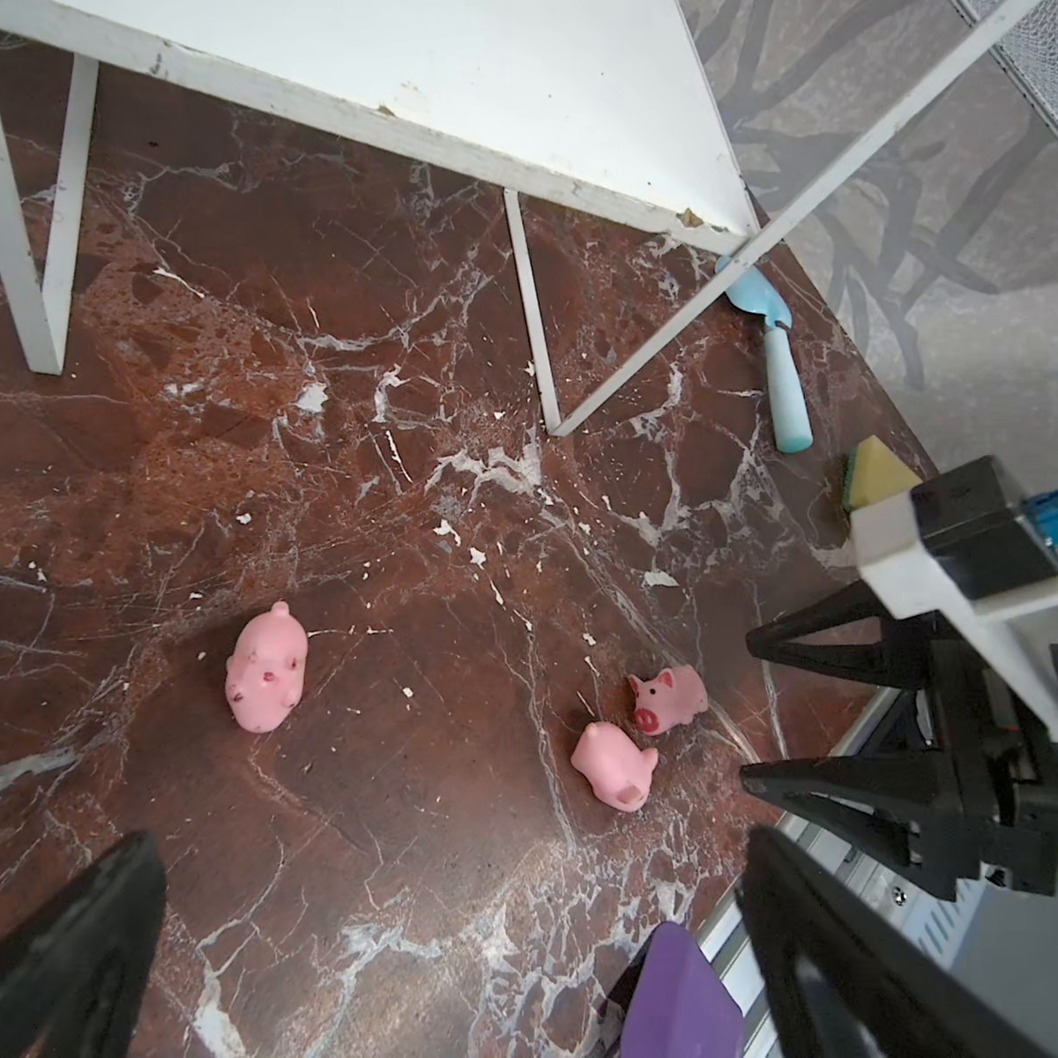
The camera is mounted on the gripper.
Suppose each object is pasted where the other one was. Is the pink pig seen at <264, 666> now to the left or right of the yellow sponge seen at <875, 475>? right
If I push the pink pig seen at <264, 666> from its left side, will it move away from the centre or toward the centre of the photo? toward the centre
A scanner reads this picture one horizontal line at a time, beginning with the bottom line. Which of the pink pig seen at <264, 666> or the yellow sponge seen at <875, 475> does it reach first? the pink pig
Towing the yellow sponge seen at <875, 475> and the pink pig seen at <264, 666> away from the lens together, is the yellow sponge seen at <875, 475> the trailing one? no
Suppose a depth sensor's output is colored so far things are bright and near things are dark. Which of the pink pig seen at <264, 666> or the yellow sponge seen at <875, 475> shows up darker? the pink pig
